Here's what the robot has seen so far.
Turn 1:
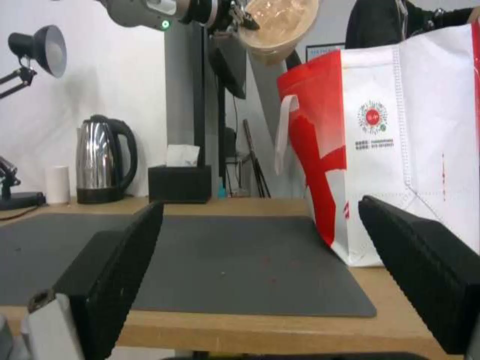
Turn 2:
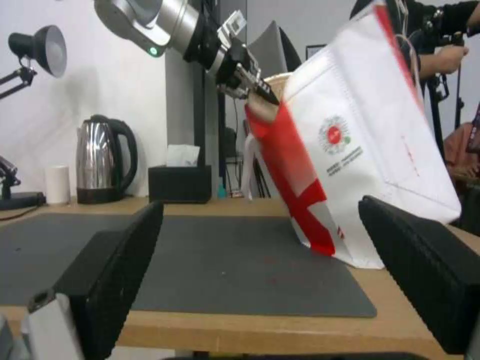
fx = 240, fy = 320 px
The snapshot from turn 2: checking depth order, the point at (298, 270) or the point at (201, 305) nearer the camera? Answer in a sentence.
Between the point at (298, 270) and the point at (201, 305), the one closer to the camera is the point at (201, 305).
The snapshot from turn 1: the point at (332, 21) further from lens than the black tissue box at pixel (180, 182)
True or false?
true
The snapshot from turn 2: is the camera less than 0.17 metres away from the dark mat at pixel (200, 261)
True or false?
false
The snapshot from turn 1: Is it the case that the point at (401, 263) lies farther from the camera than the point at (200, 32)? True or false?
false
